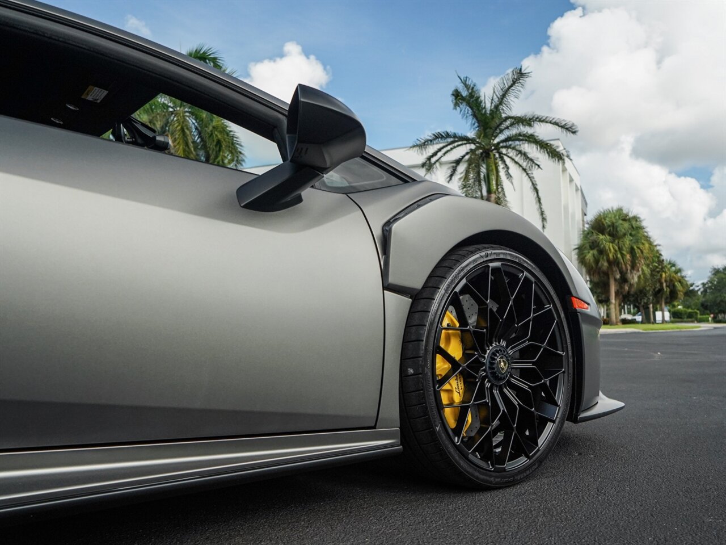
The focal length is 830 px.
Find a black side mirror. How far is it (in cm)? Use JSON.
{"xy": [306, 150], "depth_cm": 198.3}
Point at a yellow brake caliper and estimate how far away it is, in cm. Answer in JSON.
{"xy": [443, 367], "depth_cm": 238.7}
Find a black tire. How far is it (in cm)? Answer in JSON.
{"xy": [482, 370], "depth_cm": 239.8}
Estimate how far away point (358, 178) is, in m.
2.504
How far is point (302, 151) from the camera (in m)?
1.987
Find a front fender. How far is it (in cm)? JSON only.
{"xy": [484, 226], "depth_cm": 252.6}
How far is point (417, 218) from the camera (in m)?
2.387
